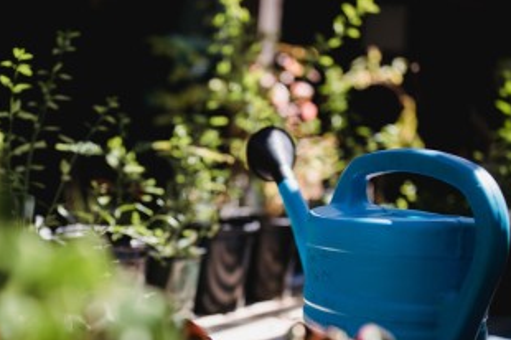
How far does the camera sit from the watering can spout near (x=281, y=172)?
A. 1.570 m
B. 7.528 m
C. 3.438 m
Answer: A
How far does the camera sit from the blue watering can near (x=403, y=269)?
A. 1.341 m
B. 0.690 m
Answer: A
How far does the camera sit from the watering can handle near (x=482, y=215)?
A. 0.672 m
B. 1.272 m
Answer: B
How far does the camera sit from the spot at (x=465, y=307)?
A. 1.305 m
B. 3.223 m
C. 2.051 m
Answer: A
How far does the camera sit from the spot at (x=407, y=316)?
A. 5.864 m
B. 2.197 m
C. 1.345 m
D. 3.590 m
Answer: C
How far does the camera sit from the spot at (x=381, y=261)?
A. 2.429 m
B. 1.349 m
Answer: B
